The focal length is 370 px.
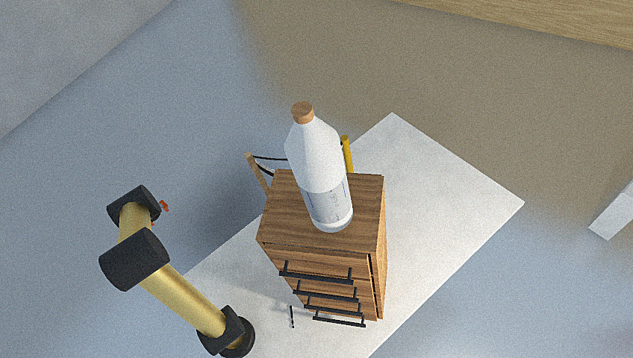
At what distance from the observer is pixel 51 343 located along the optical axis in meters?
2.099

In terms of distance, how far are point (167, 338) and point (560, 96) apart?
2.784m

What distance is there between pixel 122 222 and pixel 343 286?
22.15 inches

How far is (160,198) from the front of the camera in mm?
2536

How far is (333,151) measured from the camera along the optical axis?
0.565 metres

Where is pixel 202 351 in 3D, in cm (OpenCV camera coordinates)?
(-58.7, 89.1, 193.4)

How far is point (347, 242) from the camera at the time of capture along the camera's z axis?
736 millimetres

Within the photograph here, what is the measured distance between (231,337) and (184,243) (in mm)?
1371

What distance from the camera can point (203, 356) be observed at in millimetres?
1921

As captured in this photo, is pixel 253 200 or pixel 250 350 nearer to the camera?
pixel 250 350

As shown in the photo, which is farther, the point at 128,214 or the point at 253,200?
the point at 253,200

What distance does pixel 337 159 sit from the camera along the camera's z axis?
0.581 m

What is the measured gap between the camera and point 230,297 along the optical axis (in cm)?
128.5

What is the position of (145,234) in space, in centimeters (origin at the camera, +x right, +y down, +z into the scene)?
(-36.3, 11.8, 79.6)

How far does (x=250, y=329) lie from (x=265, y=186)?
45.3cm

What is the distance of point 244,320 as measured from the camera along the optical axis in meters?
1.200

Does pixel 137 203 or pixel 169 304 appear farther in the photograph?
pixel 137 203

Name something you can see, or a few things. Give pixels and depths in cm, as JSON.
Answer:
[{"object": "bottle", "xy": [319, 169], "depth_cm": 57.1}]
